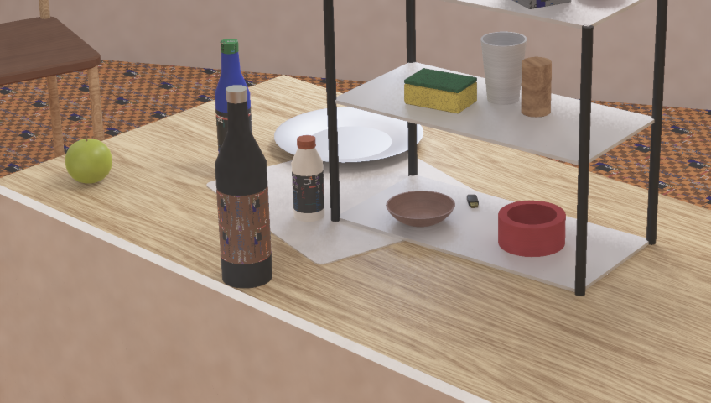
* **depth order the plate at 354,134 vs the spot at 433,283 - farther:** The plate at 354,134.
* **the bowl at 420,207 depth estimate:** 2.78 m.
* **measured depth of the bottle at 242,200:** 2.51 m.
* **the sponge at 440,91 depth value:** 2.62 m.
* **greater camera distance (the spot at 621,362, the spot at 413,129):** The spot at 413,129.
